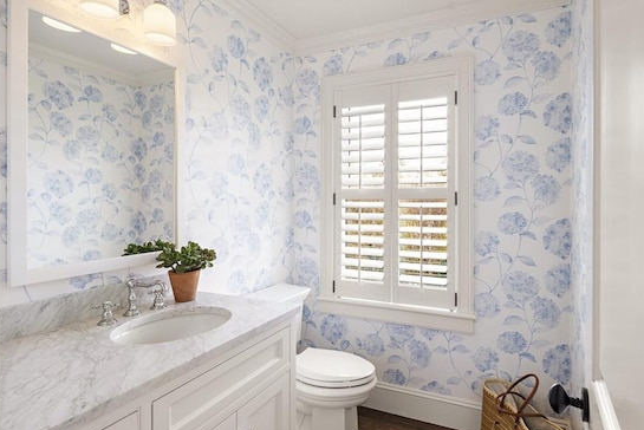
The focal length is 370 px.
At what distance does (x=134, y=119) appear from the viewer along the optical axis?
1627 millimetres

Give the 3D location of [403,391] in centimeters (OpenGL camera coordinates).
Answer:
(51, -110, -230)

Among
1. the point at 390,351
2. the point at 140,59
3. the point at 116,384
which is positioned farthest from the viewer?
the point at 390,351

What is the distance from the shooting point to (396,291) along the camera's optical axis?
233 centimetres

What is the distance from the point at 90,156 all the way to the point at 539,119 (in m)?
2.14

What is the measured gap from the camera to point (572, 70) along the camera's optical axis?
1847 millimetres

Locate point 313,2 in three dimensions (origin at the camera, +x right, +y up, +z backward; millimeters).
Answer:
(-43, 1217, -2137)

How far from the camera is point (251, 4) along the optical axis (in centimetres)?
216

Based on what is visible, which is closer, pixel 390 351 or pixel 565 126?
pixel 565 126

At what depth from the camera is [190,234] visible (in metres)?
1.88

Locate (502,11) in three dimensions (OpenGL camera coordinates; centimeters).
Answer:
(101, 114, -202)

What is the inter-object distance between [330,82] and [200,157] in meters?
1.11

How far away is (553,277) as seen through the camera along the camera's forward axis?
1.93 m

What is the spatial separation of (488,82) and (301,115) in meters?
1.25

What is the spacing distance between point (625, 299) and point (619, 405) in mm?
160

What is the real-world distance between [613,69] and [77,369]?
1347 millimetres

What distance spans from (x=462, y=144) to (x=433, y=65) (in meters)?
0.52

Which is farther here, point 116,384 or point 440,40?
point 440,40

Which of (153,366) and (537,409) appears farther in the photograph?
(537,409)

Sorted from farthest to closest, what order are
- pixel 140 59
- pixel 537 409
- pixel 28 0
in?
1. pixel 537 409
2. pixel 140 59
3. pixel 28 0

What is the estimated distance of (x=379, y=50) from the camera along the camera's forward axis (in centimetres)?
239

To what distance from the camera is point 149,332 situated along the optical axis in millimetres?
1467

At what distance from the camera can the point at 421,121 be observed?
2.24 meters
